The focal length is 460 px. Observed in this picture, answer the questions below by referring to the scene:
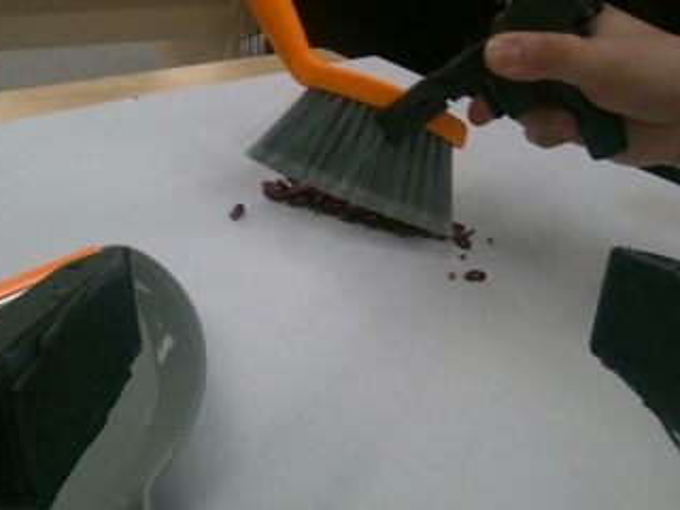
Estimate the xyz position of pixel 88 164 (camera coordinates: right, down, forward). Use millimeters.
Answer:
(-185, -66, 327)

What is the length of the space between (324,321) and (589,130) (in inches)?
7.86

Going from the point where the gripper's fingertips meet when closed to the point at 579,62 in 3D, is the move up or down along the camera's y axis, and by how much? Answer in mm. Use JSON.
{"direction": "up", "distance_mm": 103}

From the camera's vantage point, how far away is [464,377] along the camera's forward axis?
24.8 centimetres

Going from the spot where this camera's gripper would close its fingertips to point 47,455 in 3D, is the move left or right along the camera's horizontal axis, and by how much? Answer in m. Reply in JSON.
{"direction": "left", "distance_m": 0.046}

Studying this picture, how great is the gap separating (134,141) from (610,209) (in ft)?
1.429

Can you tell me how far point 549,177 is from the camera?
48.2 centimetres

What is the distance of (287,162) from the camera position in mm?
302

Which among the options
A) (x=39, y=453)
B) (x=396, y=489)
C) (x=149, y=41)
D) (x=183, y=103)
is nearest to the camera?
(x=39, y=453)

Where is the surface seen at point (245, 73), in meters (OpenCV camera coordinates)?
(-0.120, -0.230, 0.578)

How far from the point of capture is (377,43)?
111.9 centimetres

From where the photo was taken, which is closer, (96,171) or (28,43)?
(96,171)

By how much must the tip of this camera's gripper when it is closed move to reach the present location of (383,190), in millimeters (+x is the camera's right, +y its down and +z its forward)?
(24, -44, 191)

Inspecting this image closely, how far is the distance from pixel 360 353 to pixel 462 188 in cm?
23.0

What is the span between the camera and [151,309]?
0.728 feet

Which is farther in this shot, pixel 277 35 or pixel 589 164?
pixel 589 164

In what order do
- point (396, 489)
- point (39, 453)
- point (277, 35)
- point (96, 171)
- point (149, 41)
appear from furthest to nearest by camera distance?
point (149, 41)
point (96, 171)
point (277, 35)
point (396, 489)
point (39, 453)

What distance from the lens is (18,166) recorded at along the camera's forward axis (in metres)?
0.308

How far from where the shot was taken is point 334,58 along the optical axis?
70.3 centimetres

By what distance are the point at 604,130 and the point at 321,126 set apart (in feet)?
0.563

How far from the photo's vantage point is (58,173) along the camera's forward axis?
1.025 ft

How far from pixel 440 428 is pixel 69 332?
0.190 m

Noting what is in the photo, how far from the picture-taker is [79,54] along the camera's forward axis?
140.0 centimetres

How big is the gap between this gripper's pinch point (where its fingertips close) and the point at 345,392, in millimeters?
130

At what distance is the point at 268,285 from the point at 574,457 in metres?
0.179

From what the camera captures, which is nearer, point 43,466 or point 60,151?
point 43,466

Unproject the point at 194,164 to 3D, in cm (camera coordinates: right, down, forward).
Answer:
(-11.5, -7.1, 35.8)
